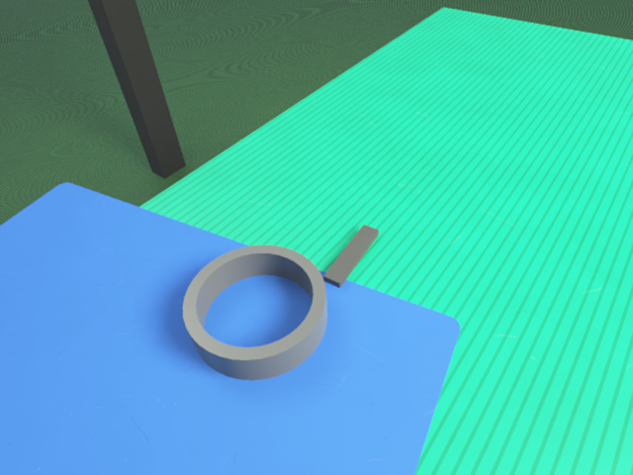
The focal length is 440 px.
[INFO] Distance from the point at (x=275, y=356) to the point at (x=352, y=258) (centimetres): 10.5
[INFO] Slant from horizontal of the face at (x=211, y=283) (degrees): 89
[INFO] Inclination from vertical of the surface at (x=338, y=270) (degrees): 90
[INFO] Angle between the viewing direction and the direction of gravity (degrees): 45
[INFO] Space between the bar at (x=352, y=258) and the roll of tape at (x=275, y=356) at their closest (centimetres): 0.8
